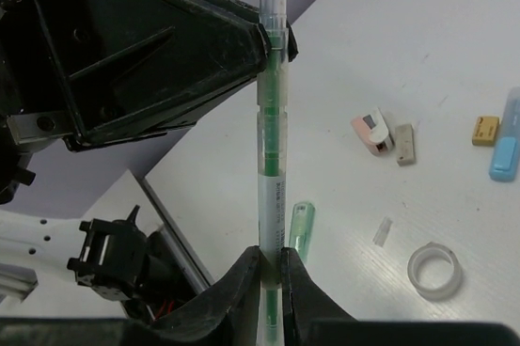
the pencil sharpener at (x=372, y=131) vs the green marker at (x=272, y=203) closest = the green marker
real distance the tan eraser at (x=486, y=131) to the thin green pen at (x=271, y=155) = 37 centimetres
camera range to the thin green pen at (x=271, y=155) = 13 centimetres
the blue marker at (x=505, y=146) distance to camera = 39 centimetres
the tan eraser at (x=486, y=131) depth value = 41 centimetres
